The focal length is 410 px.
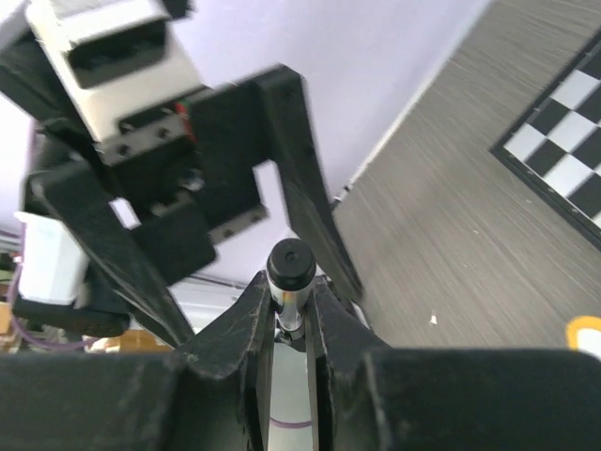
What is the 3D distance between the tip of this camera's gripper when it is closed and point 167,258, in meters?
0.101

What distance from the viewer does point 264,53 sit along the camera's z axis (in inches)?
25.61

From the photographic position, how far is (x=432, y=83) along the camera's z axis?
0.669 m

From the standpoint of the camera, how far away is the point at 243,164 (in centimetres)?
21.7

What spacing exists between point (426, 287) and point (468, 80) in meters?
0.314

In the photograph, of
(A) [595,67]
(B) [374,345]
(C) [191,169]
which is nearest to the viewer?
(B) [374,345]

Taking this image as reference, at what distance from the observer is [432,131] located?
63.8 centimetres

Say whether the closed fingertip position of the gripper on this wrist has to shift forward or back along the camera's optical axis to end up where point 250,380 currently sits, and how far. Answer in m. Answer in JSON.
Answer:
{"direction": "back", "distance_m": 0.080}

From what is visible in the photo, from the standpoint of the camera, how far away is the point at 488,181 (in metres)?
0.526

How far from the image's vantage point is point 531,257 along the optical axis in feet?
1.477

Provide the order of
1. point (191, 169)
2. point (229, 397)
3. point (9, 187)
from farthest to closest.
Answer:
point (9, 187), point (191, 169), point (229, 397)

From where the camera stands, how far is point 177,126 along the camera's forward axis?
0.641 feet

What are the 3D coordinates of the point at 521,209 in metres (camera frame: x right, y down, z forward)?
(0.261, -0.018, 0.477)

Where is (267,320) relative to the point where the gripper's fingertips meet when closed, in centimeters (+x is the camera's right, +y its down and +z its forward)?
(-0.5, 0.4, -4.7)

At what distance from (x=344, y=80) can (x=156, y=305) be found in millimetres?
622

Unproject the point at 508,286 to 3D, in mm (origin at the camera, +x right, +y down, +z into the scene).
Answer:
(239, 70, 464)

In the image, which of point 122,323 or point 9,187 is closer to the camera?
point 122,323

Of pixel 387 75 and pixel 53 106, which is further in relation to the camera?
pixel 387 75

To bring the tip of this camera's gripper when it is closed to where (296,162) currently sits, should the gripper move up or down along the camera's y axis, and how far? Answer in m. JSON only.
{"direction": "up", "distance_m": 0.051}

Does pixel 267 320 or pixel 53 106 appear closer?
pixel 267 320

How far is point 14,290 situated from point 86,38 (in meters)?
0.411

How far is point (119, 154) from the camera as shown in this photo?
186 millimetres

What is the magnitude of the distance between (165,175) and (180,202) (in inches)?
0.62

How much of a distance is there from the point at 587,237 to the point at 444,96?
0.328 m

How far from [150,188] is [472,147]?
1.583 ft

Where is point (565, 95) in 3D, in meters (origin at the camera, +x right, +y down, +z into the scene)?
(0.295, -0.145, 0.450)

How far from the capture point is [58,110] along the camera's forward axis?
0.741ft
